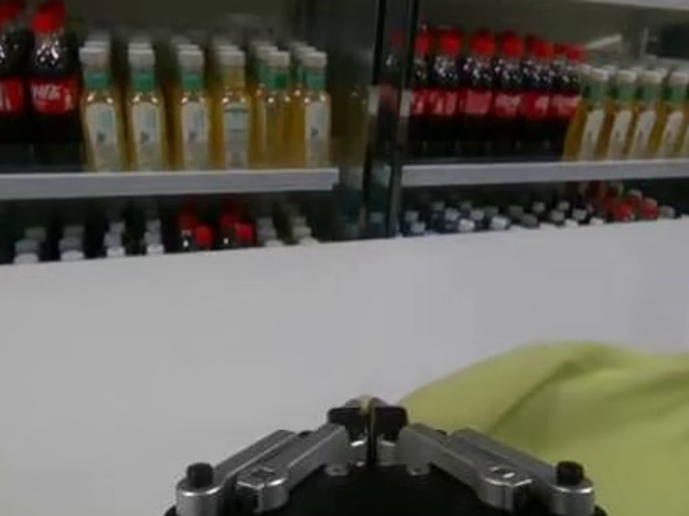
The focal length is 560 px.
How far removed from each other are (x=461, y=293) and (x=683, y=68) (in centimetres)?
118.3

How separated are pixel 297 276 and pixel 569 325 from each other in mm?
216

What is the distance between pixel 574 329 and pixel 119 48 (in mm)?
842

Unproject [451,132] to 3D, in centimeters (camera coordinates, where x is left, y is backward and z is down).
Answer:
(-21.0, -111.9, -24.7)

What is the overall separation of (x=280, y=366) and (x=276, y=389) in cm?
2.3

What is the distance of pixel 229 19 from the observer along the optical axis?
117.5cm

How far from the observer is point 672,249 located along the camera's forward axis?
1.937 feet

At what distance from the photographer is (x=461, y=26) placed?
1338 mm

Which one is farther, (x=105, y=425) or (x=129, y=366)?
(x=129, y=366)

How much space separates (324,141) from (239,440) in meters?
0.799

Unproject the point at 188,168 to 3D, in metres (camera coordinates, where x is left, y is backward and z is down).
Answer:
(0.266, -0.953, -0.152)

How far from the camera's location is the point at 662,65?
138.0cm

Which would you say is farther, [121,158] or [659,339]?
[121,158]

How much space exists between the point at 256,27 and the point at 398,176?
490 mm

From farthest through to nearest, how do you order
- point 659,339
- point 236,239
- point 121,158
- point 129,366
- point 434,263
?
1. point 236,239
2. point 121,158
3. point 434,263
4. point 659,339
5. point 129,366

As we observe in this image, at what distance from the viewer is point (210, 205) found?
1.114 meters

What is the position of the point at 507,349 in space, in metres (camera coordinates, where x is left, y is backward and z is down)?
(-0.113, -0.388, 0.064)

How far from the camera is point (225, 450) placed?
10.87 inches

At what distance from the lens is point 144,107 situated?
896 millimetres

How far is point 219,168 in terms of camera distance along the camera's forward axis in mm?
977

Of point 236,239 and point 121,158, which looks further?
point 236,239

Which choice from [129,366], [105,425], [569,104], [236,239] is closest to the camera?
[105,425]

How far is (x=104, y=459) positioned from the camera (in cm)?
26.3
